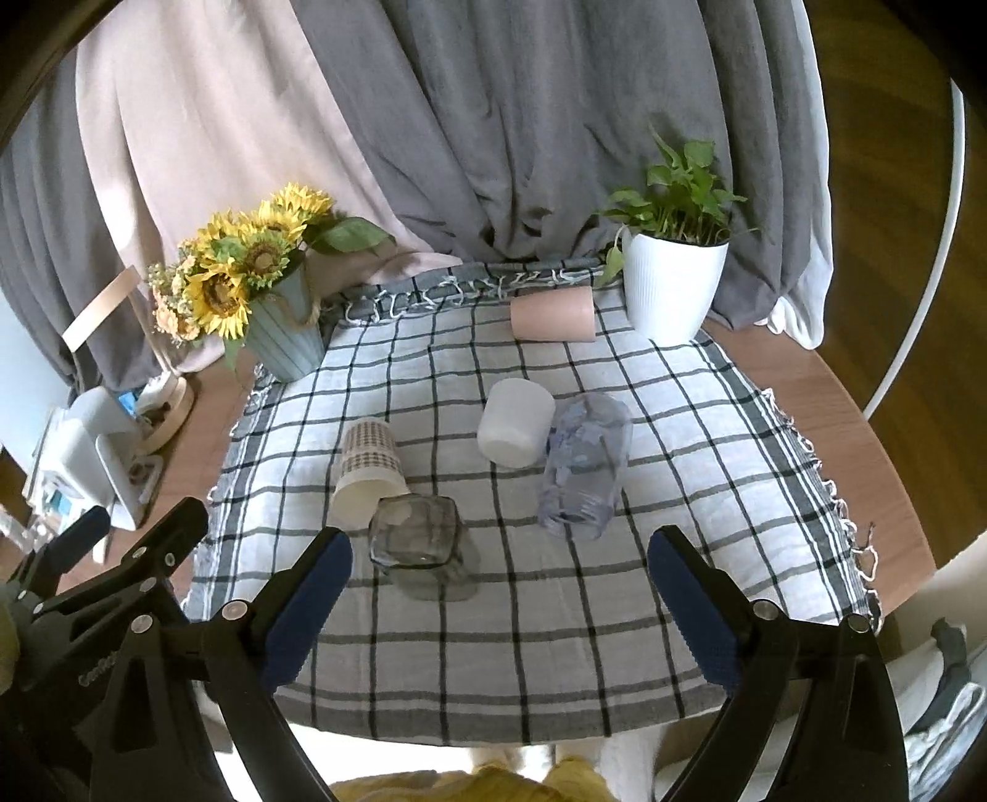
Prompt: Determine the physical width of the pink cup at (x=553, y=316). Give it in mm. Digits only.
Response: 67

Prompt: closest to cam between the black-and-white checked cloth and the pink cup at (x=553, y=316)?
Response: black-and-white checked cloth

Prompt: dist the white plastic cup at (x=516, y=420) to the black-and-white checked cloth at (x=555, y=617)? Give it in mm. Digits only.
Response: 174

Prompt: Looking at this photo, what's the depth of the white potted plant? Give it in mm. Digits only.
Response: 402

Prompt: Sanity check: how long is the pink cup at (x=553, y=316) really? Give it in mm. Digits only.
Response: 107

Prompt: Checking: how far is the white plastic cup at (x=516, y=420) from my camera right now? Give it in mm. Digits only.
Response: 341

